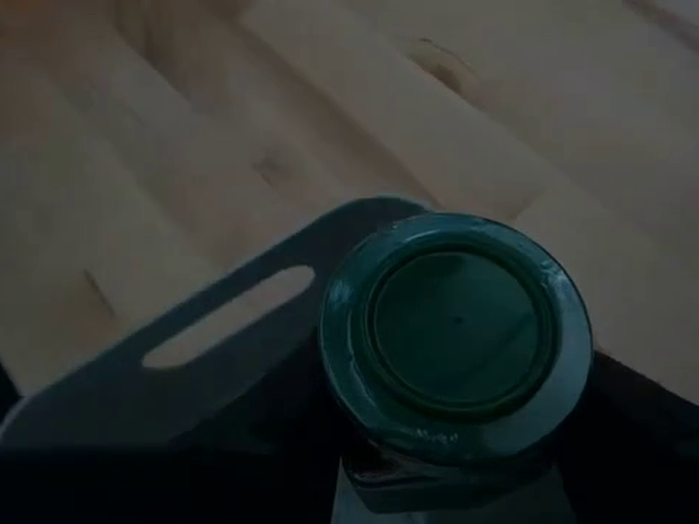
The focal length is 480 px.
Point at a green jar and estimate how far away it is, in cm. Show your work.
Position in the image: (456, 329)
Opposite edges: (350, 417), (571, 284)
Size in pixels = √((571 - 350)² + (417 - 284)²) = 258 px
Real size ≈ 4.2 cm
Depth = focal length · real size / size in pixels = 480 · 4.2 / 258 = 7.8 cm
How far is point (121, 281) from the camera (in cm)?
22.9
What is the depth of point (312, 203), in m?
0.222
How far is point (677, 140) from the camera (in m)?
0.200
